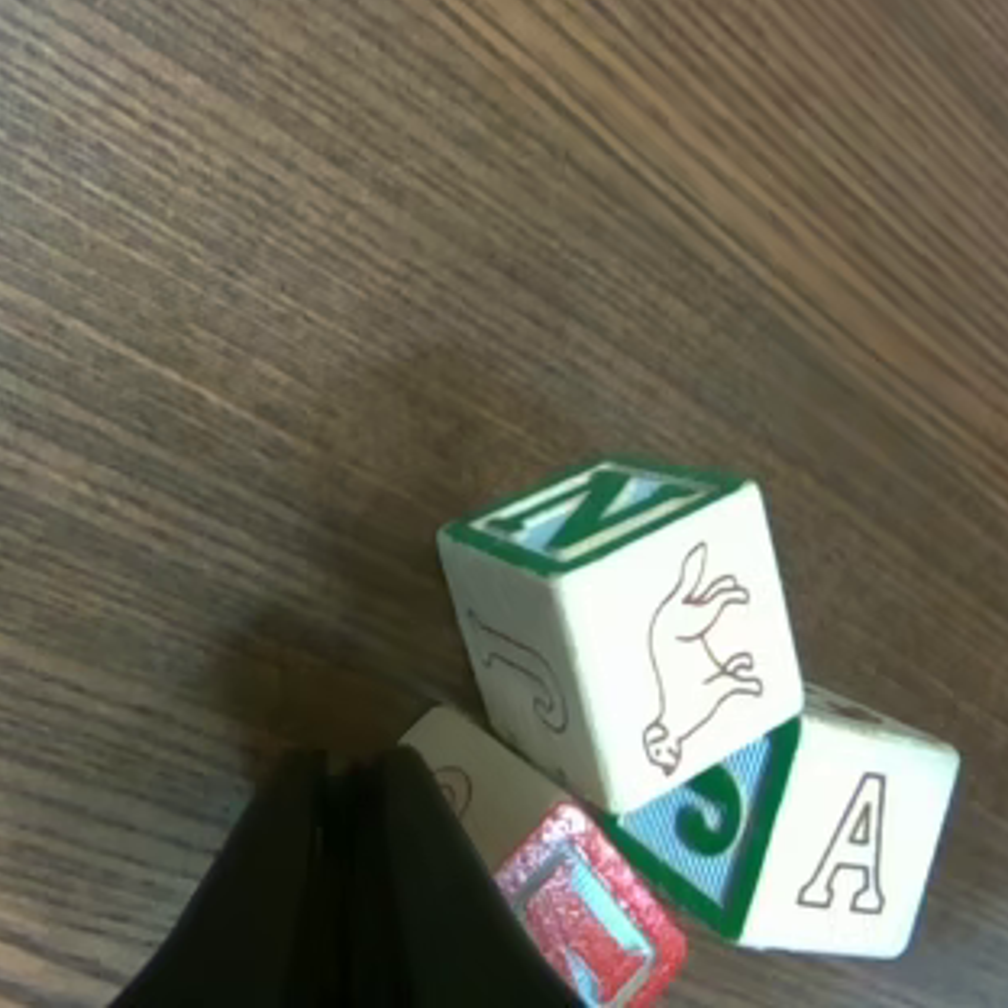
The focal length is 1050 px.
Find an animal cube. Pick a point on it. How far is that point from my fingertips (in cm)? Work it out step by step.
Where the fingertips would meet: at (349, 801), depth ≈ 9.5 cm
Animal cube: at (612, 583), depth ≈ 11.3 cm
Ahead = object depth − fingertip depth = 11.3 − 9.5 = 1.8 cm
Right of the fingertips ≈ 2.8 cm
Down from the fingertips ≈ -1.7 cm
Total distance = √(ahead² + right² + down²) = √(1.8² + 2.8² + (-1.7)²) = 3.7 cm
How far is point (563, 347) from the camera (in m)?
0.14
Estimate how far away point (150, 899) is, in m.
0.13
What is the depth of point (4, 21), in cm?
11.2
